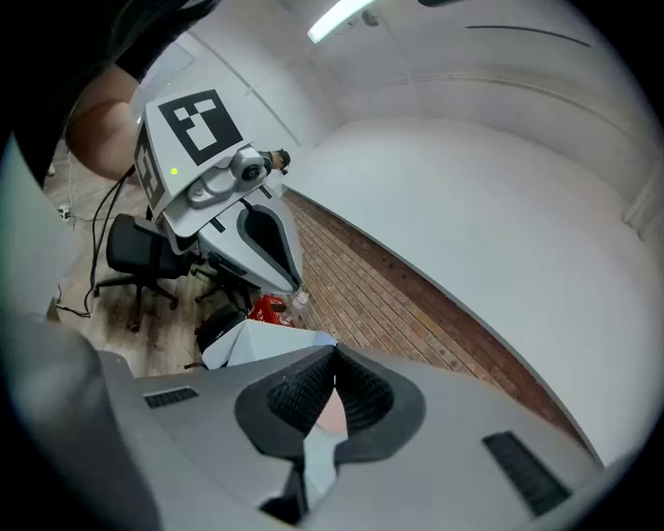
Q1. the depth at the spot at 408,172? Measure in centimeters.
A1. approx. 119.6 centimeters

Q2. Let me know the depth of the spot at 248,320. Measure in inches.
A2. approx. 25.1 inches

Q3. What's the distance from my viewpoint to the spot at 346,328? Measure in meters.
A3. approx. 1.093 meters

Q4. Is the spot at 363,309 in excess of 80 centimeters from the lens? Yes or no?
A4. yes

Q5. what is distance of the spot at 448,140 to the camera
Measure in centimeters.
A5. approx. 110.1 centimeters

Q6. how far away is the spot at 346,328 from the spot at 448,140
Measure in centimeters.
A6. approx. 200.8 centimeters

